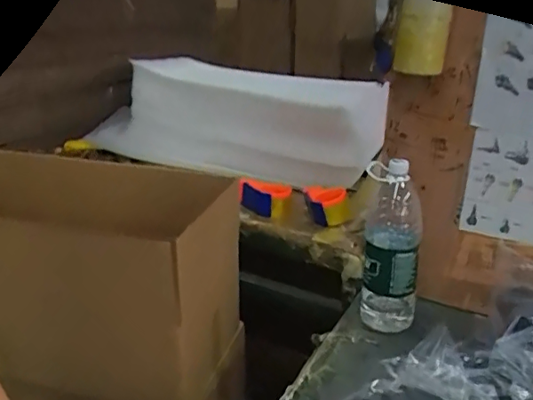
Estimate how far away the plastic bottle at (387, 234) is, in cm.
99.0
